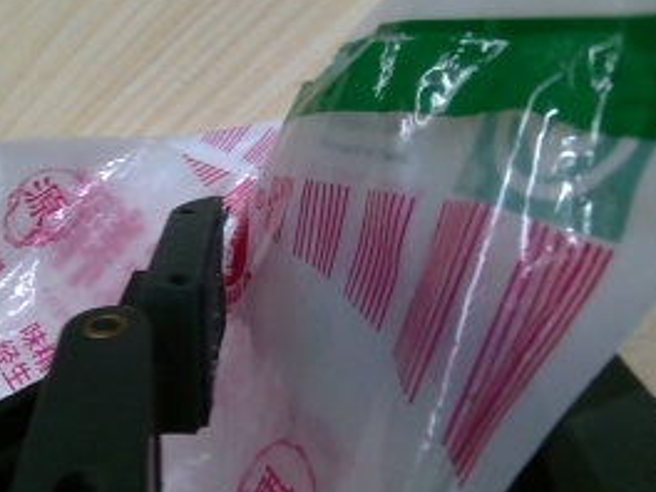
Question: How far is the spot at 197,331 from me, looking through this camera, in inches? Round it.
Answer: About 3 inches from the camera.

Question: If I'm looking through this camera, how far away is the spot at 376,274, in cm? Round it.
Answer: That's 6 centimetres.

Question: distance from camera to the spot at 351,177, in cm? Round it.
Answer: It's roughly 7 centimetres from the lens.

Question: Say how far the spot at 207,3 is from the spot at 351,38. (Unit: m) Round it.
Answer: Straight line: 0.05 metres.

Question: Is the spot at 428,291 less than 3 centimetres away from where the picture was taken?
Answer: No.

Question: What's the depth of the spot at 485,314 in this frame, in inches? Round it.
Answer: 2 inches from the camera.

